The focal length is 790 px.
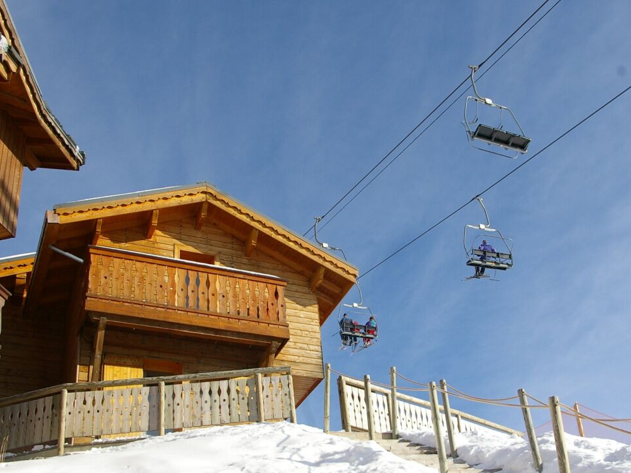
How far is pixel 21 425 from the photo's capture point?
15.1 m

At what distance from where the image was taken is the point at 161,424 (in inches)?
579

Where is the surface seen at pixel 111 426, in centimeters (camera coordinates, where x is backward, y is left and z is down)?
(-1470, 379, 353)

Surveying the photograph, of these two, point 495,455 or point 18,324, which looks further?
point 18,324

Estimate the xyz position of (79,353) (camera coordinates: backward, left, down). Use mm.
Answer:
(-17349, 5145, 2563)

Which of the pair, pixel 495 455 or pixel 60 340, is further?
pixel 60 340

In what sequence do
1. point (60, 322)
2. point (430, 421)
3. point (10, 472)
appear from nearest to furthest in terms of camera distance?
point (10, 472)
point (430, 421)
point (60, 322)

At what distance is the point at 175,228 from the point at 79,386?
6.40m

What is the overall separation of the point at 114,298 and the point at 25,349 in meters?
4.37

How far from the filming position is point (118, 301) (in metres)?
17.2

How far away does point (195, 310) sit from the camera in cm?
1812

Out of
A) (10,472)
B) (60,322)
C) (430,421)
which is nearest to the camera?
(10,472)

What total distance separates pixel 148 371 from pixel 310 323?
180 inches

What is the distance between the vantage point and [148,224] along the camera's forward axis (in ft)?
65.0

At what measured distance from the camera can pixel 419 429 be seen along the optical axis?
16.5 metres

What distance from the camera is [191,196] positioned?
20140mm

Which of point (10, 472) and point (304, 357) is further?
point (304, 357)

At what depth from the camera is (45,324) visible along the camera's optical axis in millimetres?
20661

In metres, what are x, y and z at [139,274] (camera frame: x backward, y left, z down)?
(-17.90, 3.98, 0.85)

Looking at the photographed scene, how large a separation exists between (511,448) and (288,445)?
363 cm

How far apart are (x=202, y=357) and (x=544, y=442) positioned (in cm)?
888

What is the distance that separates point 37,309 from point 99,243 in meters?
3.27

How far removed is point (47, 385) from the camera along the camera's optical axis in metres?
19.8
